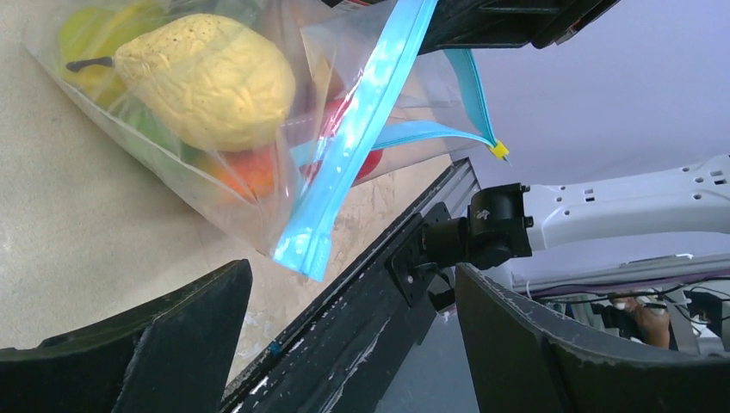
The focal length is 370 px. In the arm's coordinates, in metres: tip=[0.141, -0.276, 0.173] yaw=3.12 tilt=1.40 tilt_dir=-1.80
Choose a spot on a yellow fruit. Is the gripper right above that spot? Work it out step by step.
Yellow fruit: pixel (97, 29)
Where the gripper would land: (165, 315)
Gap right in the image ≈ -0.095 m
Gap up in the image ≈ 0.142 m
Image right, in the arm's axes = (cos(yaw), sin(yaw)) = (cos(3.12), sin(3.12)) = (-1.000, 0.022)
Image up, in the arm's axes = (-sin(yaw), cos(yaw)) = (-0.022, -1.000)
Move = gap right × image right + gap up × image up = -0.095 × (-1.000, 0.022) + 0.142 × (-0.022, -1.000) = (0.092, -0.144) m
New position = tip + move = (0.141, -0.276) + (0.092, -0.144) = (0.233, -0.420) m
Distance to move = √(0.092² + (-0.144)²) = 0.171 m
Lined up (within 0.02 m)? 0.171 ≥ 0.02, so no
